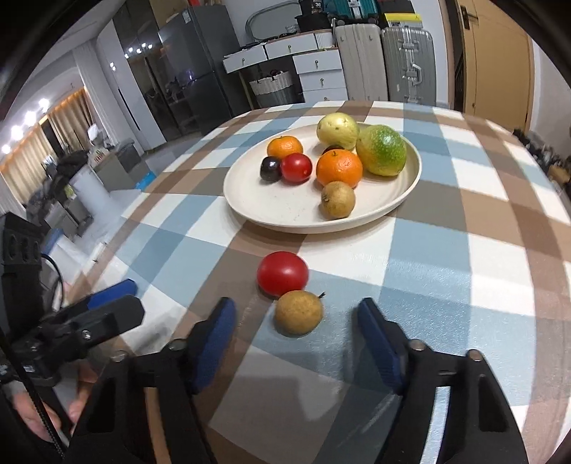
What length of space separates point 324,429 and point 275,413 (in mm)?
29

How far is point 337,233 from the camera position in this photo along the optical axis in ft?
0.559

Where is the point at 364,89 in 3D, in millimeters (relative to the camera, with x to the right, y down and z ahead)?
(493, -1137, 1215)

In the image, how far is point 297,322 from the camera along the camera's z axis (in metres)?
0.113

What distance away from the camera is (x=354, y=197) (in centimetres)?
16.2

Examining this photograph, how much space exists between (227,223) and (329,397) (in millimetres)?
178

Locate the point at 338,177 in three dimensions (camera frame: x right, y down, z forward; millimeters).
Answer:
(36, -59, 177)

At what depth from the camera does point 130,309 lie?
0.311 ft

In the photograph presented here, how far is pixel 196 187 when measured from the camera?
0.284m

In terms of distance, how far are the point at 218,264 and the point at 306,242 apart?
0.077 m

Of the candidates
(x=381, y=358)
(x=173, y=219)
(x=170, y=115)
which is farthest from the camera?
(x=170, y=115)

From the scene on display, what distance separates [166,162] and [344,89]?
204.2cm

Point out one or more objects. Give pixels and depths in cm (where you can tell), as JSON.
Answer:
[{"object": "bench", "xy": [446, 257], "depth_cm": 13.4}, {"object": "plate", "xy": [249, 210]}]

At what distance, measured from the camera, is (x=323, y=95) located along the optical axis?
4.549ft

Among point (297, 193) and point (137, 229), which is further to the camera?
point (137, 229)

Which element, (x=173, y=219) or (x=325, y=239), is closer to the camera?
(x=325, y=239)

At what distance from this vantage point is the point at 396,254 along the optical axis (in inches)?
5.77

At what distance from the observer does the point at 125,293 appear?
0.168 meters
